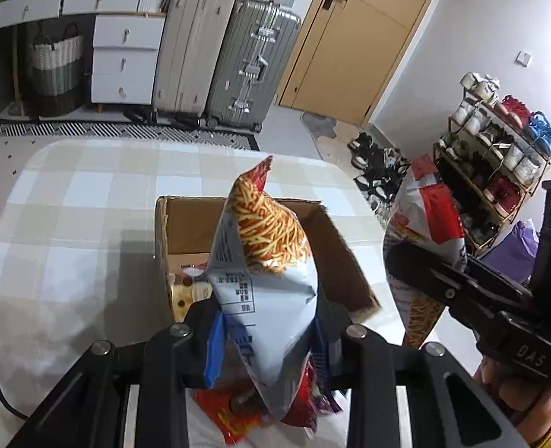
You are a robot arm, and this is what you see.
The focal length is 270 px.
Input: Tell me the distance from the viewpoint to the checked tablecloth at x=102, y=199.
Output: 39.8 centimetres
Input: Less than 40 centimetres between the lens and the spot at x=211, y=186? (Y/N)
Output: N
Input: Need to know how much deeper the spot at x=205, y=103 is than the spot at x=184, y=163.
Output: 111.6 centimetres
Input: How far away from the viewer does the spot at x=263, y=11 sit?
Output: 116.5 centimetres
